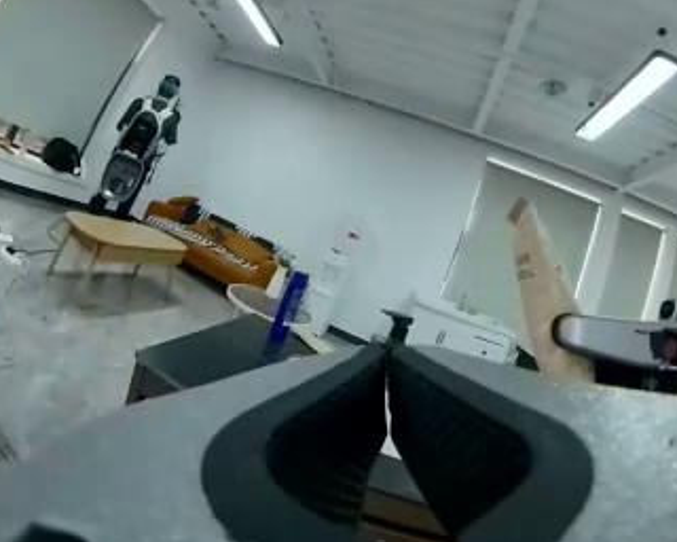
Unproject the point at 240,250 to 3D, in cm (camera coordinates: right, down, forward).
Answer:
(-111.6, -20.4, 363.4)

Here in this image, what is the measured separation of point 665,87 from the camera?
137.4cm

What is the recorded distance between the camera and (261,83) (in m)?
4.03

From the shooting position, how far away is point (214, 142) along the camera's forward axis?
13.691 feet

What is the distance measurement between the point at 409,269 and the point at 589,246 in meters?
2.26

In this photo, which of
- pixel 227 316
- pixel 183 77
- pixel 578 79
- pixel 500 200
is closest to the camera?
pixel 578 79

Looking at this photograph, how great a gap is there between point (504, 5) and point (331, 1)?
5.191 feet

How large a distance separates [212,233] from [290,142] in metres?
1.51

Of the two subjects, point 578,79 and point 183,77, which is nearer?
point 578,79

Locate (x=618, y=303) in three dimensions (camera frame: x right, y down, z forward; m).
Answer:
(3.398, 0.606, 3.153)

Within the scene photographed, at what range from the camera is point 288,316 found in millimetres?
893

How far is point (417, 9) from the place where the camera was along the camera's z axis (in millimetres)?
1925

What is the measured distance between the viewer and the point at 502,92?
2.53 metres

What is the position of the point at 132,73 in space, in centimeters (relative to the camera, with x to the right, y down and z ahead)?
(-281.1, -238.0, 334.4)

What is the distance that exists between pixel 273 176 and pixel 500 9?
125.37 inches

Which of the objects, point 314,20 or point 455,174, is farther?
point 455,174

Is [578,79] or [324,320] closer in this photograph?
[578,79]

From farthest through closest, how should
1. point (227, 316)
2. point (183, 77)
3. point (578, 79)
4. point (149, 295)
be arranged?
point (183, 77)
point (227, 316)
point (149, 295)
point (578, 79)

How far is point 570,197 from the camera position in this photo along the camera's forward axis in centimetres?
322.8

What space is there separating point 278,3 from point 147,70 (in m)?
2.20

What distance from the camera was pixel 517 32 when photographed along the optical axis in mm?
1515

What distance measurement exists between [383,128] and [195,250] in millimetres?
2636

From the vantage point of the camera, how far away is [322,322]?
347.2 centimetres
